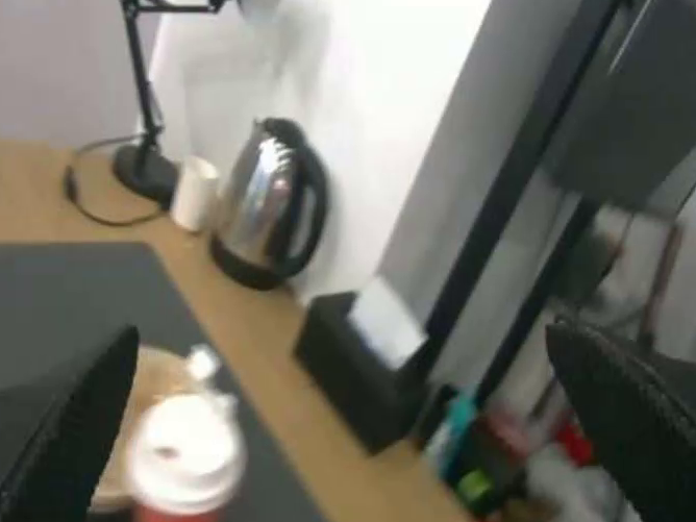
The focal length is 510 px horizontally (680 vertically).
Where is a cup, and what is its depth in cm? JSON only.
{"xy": [200, 178], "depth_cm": 97.8}
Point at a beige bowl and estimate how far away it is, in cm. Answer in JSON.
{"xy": [162, 371], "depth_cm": 62.3}
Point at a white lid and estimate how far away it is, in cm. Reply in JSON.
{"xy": [185, 456], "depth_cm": 37.2}
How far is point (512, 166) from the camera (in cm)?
84.3
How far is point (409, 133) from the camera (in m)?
0.862
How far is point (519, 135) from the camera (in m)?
0.834
